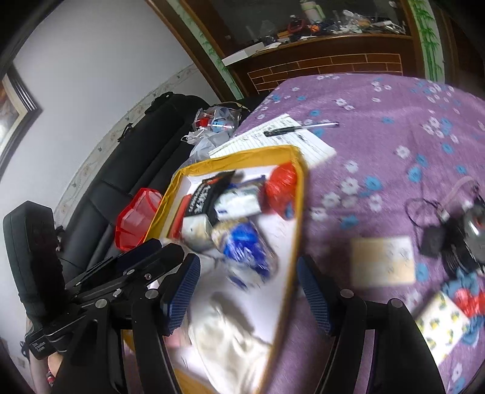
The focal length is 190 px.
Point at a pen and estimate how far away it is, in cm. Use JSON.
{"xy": [299, 127], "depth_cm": 31.0}
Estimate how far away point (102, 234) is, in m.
0.81
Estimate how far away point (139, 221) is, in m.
0.64
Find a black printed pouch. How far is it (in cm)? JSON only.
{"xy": [206, 197], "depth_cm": 24.6}
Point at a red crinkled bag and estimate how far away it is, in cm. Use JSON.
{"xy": [280, 185], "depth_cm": 21.2}
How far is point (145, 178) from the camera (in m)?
0.98
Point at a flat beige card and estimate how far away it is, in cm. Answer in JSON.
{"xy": [382, 260], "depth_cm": 13.3}
